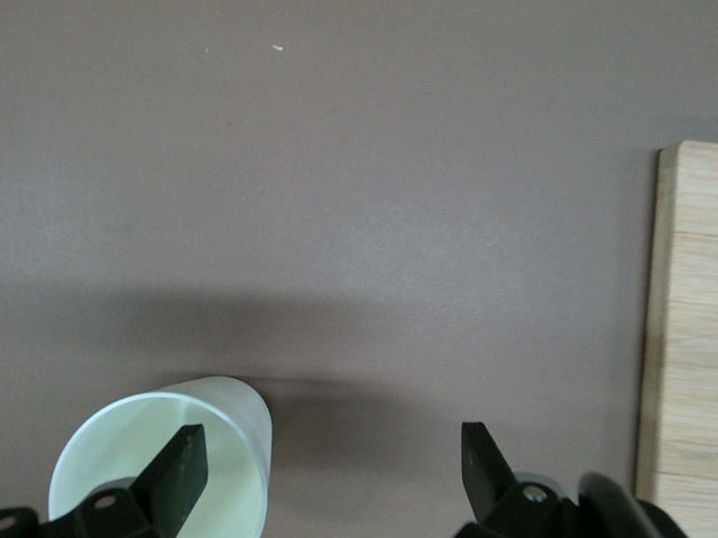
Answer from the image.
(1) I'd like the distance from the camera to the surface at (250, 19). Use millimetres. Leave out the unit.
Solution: 243
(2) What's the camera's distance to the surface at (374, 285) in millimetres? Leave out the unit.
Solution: 240
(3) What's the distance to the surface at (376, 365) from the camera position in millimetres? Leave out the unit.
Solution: 238
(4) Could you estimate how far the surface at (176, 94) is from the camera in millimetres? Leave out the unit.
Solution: 239
